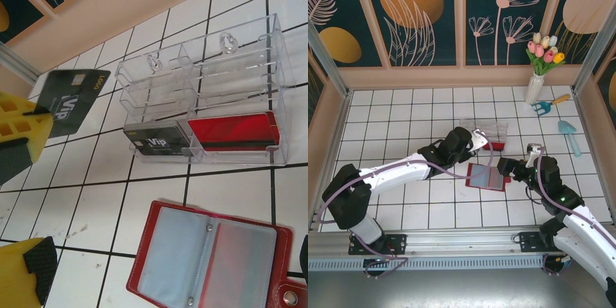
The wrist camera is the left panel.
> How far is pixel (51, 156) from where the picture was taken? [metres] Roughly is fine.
0.54m
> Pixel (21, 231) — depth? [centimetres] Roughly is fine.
47cm
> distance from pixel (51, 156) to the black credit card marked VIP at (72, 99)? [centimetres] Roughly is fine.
36cm
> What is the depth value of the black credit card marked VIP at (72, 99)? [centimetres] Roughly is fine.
21cm
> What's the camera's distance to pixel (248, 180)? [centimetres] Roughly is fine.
26cm
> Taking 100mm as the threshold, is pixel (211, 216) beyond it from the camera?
yes
